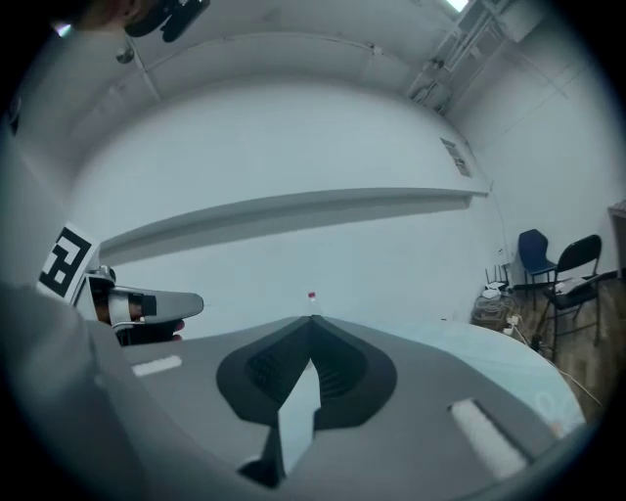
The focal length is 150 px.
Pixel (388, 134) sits 39in from the camera.
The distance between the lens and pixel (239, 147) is 29in.
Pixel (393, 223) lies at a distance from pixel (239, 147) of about 46in.
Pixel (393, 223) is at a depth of 40in.
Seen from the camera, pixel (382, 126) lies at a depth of 40in.
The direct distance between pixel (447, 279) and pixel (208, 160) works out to 78in.
